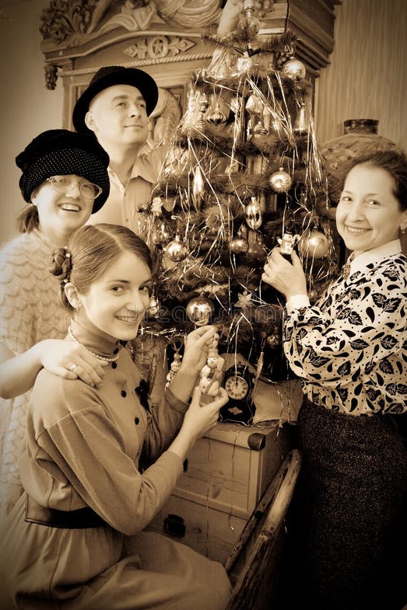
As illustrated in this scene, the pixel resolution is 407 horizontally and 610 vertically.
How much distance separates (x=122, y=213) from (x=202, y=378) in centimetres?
46

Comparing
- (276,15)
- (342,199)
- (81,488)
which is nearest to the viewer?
(81,488)

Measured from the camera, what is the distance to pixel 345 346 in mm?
1187

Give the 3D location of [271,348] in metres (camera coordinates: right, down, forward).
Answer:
(0.18, 0.12, 1.40)

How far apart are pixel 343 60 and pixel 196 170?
74 cm

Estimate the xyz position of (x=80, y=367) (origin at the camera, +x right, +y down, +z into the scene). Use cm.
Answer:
(-24, 12, 103)

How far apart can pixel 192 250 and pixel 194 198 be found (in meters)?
0.13

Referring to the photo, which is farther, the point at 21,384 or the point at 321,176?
the point at 321,176

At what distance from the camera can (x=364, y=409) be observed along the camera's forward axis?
4.28 ft

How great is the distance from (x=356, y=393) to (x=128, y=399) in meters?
0.55

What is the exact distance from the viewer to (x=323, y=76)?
5.78 feet

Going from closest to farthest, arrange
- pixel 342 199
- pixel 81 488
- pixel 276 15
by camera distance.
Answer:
pixel 81 488 < pixel 342 199 < pixel 276 15

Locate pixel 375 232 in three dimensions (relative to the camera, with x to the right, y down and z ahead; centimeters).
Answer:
(39, -17, 120)

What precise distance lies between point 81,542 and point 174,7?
136 centimetres

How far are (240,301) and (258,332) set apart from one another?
95 mm

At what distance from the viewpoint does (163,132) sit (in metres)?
1.59

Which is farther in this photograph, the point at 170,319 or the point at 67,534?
the point at 170,319

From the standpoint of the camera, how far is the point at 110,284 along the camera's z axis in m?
1.06

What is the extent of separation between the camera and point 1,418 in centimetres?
116

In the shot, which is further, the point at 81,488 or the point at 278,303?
the point at 278,303

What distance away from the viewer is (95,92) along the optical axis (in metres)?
1.24

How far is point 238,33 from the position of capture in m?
1.29

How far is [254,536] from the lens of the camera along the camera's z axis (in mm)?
1328
